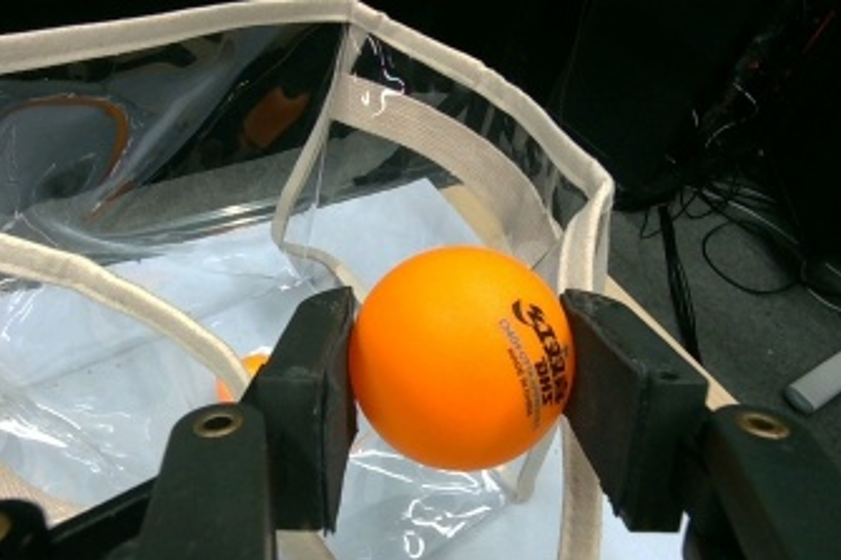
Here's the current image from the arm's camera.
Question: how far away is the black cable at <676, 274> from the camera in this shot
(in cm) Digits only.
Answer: 142.1

